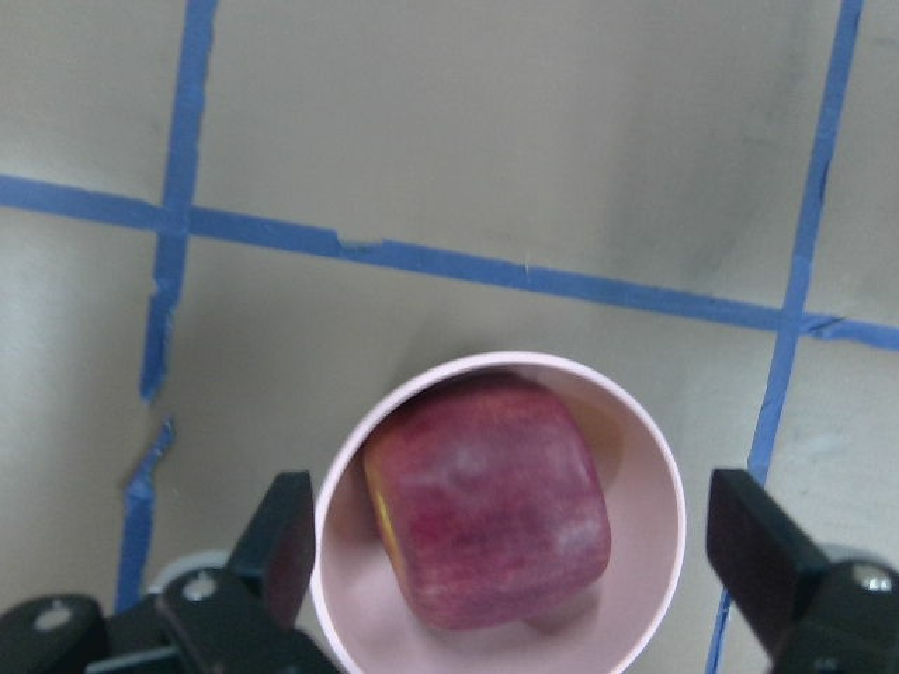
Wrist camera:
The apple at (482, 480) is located 3 cm from the end effector's fingertips.
